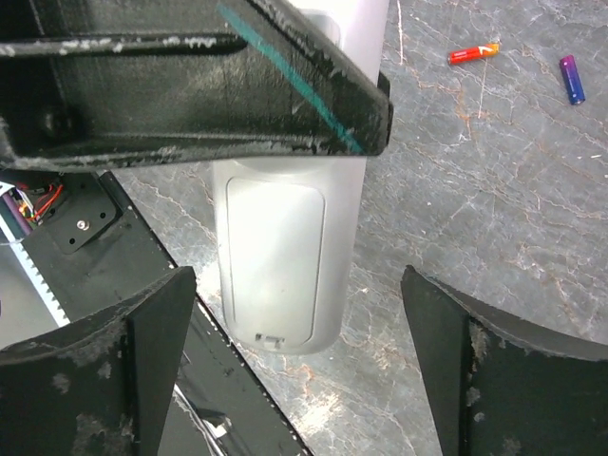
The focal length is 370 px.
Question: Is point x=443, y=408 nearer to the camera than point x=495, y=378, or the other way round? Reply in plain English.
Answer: Point x=495, y=378 sits closer.

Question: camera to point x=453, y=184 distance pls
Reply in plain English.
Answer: It's roughly 332mm from the lens.

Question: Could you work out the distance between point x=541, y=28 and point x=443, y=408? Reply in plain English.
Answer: The distance is about 380mm.

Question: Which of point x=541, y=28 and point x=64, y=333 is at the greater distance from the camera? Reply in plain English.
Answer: Point x=541, y=28 is the more distant one.

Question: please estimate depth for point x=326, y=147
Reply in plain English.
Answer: Point x=326, y=147 sits about 81mm away.

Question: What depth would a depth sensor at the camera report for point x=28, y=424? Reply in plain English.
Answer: It's about 60mm away.

